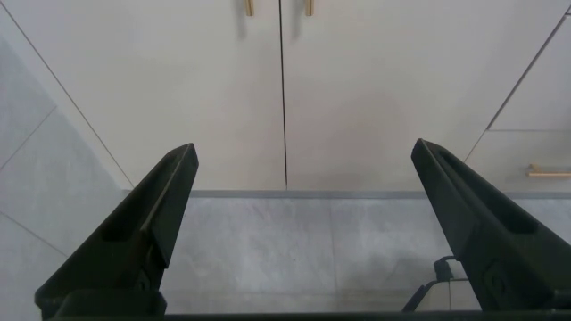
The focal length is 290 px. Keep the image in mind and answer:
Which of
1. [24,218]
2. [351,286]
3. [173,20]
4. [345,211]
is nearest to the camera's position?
[173,20]

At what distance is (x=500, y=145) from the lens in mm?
604

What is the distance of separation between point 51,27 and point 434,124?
2.186ft

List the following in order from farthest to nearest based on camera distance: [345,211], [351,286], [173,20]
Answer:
[345,211] → [351,286] → [173,20]

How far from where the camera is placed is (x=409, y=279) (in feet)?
2.237

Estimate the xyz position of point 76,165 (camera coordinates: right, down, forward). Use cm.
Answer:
(-42.4, 0.3, 59.9)

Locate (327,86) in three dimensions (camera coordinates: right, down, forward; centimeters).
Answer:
(8.0, -13.3, 50.3)

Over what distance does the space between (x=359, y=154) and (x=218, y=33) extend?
0.373 m

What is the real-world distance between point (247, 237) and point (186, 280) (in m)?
0.178

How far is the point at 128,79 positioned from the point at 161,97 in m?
0.060

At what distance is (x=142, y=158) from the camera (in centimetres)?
65.3

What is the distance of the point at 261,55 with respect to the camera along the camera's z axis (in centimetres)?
46.1

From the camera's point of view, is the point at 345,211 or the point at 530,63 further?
the point at 345,211

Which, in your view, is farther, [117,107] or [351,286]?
[351,286]

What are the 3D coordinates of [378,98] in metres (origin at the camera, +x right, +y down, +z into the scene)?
(0.174, -0.117, 0.518)

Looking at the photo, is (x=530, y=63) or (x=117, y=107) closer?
(x=530, y=63)

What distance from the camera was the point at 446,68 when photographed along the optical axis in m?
0.468

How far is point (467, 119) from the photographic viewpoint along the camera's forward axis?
54.7 centimetres

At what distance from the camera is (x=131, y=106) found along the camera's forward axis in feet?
1.786

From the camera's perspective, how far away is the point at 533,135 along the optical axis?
1.914 feet

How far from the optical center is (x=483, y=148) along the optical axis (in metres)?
0.608

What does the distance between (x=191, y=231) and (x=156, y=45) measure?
1.617ft

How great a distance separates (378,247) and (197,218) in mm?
487
